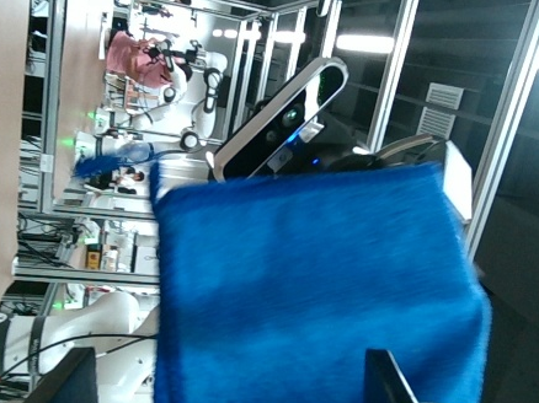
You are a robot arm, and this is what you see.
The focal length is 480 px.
On the wrist camera, does the arm need to shift up or down to be pointed dead at the towel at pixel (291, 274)?
up
What side-to-side motion aligns the claw with the towel in cm?
right: 2 cm
